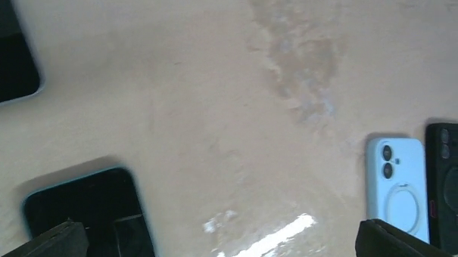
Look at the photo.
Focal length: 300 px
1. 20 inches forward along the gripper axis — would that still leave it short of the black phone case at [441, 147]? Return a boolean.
False
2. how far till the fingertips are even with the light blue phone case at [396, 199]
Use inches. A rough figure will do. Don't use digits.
Seven inches
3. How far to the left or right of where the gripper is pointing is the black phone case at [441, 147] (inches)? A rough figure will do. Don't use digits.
Right by ten inches
